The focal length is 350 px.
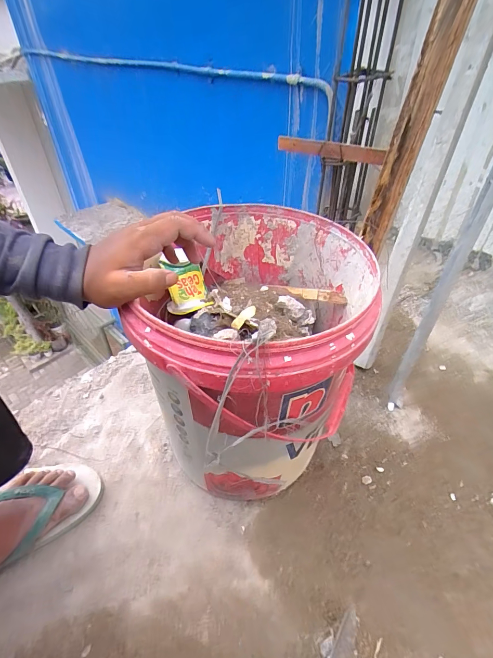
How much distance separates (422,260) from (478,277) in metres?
0.151

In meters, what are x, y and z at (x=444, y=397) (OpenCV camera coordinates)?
(0.408, 0.141, 0.712)

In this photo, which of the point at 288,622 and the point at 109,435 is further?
the point at 109,435

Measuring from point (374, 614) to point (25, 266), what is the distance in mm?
588

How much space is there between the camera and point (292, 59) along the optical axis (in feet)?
3.962

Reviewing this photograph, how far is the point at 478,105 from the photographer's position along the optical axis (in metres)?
0.772

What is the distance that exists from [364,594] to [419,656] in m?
0.080

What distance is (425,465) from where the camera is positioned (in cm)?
60.4

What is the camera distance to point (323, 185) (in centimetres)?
105.7

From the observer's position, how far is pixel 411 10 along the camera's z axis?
0.770 m

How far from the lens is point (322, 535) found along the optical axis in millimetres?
524

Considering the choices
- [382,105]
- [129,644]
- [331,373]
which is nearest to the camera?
[331,373]

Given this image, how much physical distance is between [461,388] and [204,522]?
0.578 metres

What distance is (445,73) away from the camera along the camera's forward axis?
0.453 metres

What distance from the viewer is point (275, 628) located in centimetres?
44.5

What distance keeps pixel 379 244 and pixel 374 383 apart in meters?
0.307

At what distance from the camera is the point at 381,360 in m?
0.786

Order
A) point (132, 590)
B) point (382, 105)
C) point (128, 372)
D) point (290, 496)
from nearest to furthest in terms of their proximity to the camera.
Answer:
1. point (132, 590)
2. point (290, 496)
3. point (128, 372)
4. point (382, 105)

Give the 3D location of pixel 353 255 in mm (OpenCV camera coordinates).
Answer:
(143, -98, 462)

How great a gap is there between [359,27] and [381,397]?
842mm

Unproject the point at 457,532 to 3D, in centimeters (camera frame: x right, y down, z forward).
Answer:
(32.0, 30.7, 52.2)

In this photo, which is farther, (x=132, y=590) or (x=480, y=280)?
(x=480, y=280)

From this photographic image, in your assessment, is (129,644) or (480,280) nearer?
(129,644)
